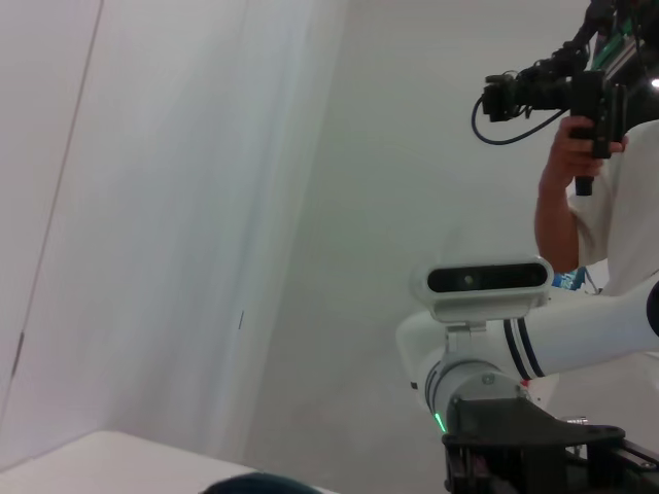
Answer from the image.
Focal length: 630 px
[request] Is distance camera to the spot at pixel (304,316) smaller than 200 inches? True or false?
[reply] True.
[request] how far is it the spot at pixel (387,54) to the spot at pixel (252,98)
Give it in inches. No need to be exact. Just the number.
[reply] 30
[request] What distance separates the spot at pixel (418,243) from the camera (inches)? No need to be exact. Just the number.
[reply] 68
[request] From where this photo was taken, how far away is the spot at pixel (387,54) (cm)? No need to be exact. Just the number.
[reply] 175
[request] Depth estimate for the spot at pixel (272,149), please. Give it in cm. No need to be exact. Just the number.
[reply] 131
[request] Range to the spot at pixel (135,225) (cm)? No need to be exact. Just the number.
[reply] 79
